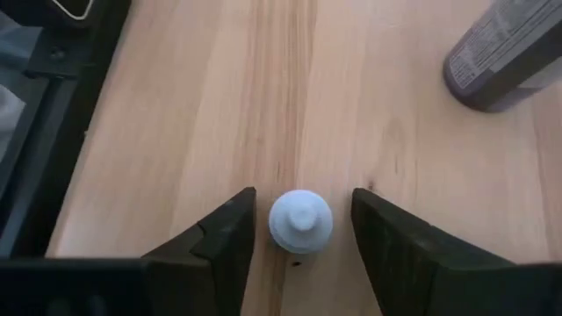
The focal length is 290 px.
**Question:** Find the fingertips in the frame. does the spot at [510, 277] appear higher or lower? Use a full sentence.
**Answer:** In the frame, the spot at [510, 277] appears lower than the fingertips.

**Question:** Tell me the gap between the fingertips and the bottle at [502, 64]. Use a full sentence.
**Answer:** From the fingertips, the distance to the bottle at [502, 64] comes to 0.084 m.

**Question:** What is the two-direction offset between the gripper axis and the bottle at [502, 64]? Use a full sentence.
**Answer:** To line the gripper up with the bottle at [502, 64] in its own frame, it should move 0.065 m to the right and 0.052 m up.

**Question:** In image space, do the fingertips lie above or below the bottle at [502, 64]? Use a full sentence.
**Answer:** In the shot, the fingertips are below the bottle at [502, 64].

